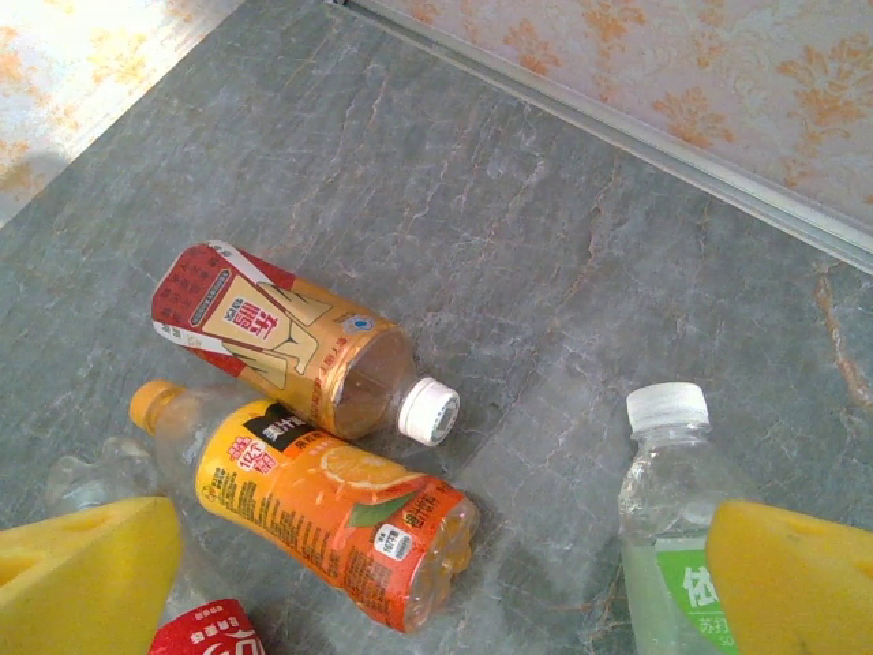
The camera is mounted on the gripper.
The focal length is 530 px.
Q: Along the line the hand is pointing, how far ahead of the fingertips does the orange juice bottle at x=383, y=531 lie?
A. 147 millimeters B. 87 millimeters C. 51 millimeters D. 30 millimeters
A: B. 87 millimeters
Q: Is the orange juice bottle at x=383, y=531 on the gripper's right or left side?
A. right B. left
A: B. left
